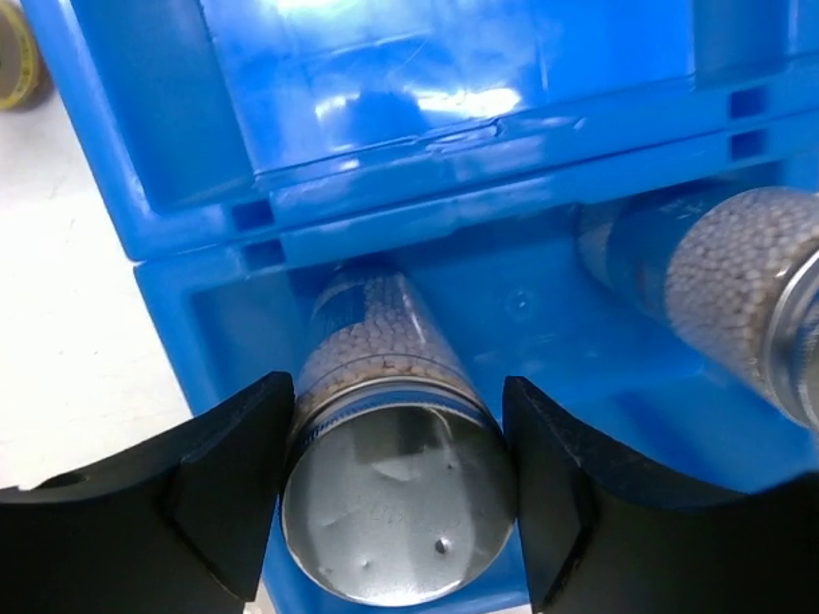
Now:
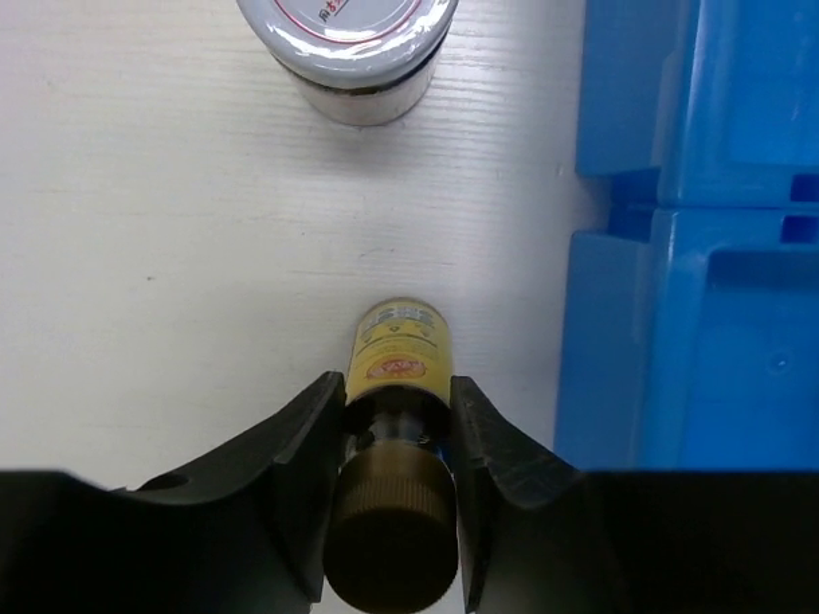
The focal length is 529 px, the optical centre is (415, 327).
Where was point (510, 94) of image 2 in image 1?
out of view
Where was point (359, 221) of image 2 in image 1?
out of view
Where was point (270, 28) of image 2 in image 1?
out of view
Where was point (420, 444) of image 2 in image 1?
moved
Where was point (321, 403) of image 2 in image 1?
on the gripper
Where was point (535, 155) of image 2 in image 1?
out of view
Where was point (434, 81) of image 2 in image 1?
out of view
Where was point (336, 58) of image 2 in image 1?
out of view
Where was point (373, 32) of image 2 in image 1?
out of view
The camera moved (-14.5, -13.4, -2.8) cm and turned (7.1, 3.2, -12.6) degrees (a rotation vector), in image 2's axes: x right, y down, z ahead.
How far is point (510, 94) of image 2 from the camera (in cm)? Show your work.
Match in image 1: out of view, so can't triangulate
Depth ≈ 22.8 cm
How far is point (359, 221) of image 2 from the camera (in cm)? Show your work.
Match in image 1: out of view, so can't triangulate
Depth ≈ 23.8 cm
